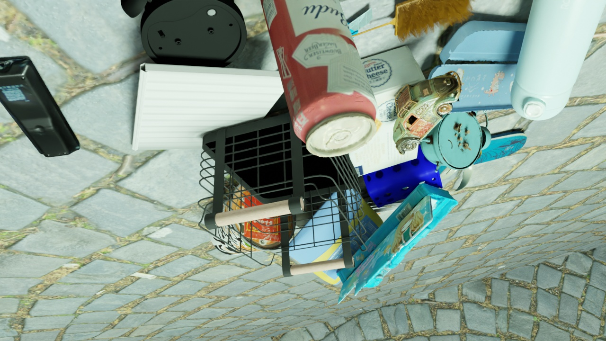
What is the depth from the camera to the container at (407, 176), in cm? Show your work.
Edge pixels: (370, 198), (435, 164)
Physical span across the view ≈ 12.2 cm
Apparent span = √((435 - 370)² + (198 - 164)²) = 73 px
Focal length ≈ 430 px
Distance = focal length · physical span / apparent span = 430 · 12.2 / 73 = 71.9 cm
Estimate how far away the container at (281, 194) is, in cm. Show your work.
Edge pixels: (203, 224), (363, 224)
Physical span across the view ≈ 20.9 cm
Apparent span = 363 - 203 = 160 px
Distance = focal length · physical span / apparent span = 430 · 20.9 / 160 = 56.2 cm
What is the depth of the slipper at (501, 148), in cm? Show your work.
Edge pixels: (437, 175), (520, 129)
Physical span across the view ≈ 17.5 cm
Apparent span = √((520 - 437)² + (175 - 129)²) = 95 px
Distance = focal length · physical span / apparent span = 430 · 17.5 / 95 = 79.2 cm
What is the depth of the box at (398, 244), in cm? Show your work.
Edge pixels: (445, 190), (338, 301)
Physical span across the view ≈ 25.1 cm
Apparent span = √((445 - 338)² + (301 - 190)²) = 154 px
Distance = focal length · physical span / apparent span = 430 · 25.1 / 154 = 70.1 cm
